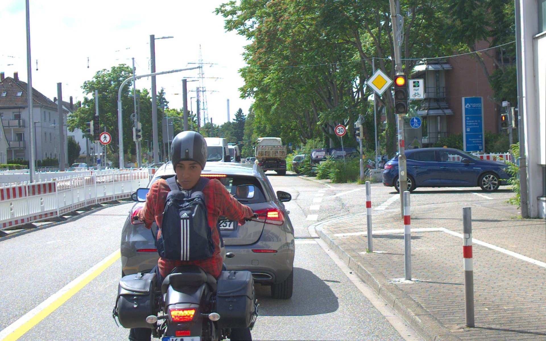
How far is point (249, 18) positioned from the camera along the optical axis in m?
71.2

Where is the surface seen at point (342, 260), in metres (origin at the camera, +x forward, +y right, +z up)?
(14.36, 1.05, -1.37)

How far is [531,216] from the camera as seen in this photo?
1882 cm

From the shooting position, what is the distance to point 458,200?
27.6 metres

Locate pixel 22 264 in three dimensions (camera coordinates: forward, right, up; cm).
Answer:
(1441, -368, -143)

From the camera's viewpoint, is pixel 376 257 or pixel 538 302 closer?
pixel 538 302

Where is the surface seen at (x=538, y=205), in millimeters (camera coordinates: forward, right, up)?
(18932, 5190, -749)

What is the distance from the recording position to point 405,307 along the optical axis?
30.9 ft

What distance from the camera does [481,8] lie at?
4924cm

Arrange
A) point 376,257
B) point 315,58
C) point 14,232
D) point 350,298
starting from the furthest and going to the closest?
1. point 315,58
2. point 14,232
3. point 376,257
4. point 350,298

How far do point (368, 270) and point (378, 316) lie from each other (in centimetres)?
311

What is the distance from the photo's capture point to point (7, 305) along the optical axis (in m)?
10.3

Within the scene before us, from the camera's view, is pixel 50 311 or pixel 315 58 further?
pixel 315 58

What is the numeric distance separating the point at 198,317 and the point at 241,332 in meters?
0.26

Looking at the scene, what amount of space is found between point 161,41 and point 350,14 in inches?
491

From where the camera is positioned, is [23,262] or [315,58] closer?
[23,262]

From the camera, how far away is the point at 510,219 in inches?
760

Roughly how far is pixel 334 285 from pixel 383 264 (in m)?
1.50

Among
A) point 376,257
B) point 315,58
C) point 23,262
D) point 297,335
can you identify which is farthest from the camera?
point 315,58

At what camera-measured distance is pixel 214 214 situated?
242 inches

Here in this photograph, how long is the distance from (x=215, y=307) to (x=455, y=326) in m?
2.94

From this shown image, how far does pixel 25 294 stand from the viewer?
1097 cm

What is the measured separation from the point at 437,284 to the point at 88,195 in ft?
63.7
